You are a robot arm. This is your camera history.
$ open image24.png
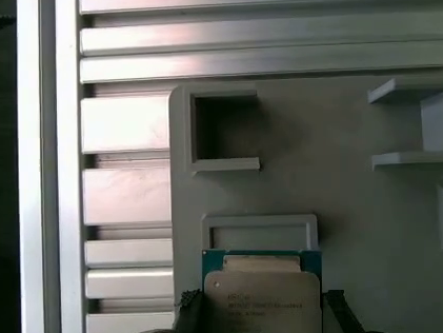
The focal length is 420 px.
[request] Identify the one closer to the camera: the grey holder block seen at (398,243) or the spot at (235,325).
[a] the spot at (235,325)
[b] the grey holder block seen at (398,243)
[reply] [a]
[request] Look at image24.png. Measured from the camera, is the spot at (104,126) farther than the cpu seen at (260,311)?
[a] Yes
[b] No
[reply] [a]
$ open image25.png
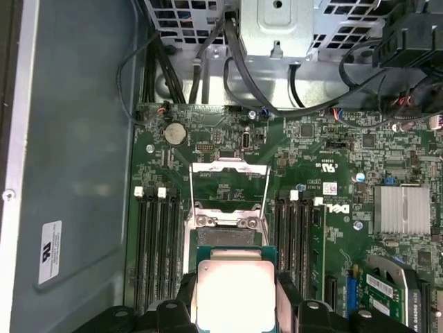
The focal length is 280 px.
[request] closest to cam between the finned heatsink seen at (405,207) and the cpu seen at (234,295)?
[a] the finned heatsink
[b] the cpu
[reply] [b]
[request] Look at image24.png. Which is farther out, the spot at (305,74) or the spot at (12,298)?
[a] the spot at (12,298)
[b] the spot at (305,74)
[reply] [a]
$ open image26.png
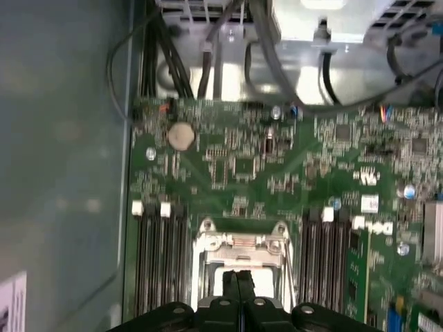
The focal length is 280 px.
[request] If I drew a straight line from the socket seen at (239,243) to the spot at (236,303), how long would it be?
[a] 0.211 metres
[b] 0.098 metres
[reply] [b]
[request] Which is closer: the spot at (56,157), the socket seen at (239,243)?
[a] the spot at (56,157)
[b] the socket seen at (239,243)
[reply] [a]
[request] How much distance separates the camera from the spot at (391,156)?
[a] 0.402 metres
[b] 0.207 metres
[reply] [b]
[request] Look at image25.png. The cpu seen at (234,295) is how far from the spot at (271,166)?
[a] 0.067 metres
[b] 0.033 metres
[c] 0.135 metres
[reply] [c]
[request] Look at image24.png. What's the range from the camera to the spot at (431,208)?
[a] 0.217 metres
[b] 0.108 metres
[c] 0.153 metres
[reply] [a]
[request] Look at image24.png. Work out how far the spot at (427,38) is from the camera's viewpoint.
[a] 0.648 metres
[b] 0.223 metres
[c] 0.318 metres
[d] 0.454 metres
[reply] [b]
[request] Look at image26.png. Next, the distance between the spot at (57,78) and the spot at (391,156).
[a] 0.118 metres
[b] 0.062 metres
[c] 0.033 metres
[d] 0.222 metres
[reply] [d]
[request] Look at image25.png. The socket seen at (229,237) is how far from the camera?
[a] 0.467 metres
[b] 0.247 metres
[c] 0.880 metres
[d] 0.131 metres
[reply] [b]
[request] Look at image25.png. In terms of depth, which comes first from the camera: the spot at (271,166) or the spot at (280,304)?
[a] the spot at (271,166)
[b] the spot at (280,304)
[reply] [b]
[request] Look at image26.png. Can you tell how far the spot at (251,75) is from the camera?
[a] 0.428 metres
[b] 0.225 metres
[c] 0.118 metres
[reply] [b]
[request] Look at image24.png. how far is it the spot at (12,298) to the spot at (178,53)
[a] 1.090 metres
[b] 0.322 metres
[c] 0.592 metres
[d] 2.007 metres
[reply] [a]
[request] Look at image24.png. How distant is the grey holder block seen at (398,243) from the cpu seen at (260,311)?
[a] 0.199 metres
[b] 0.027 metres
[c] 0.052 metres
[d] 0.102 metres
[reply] [d]
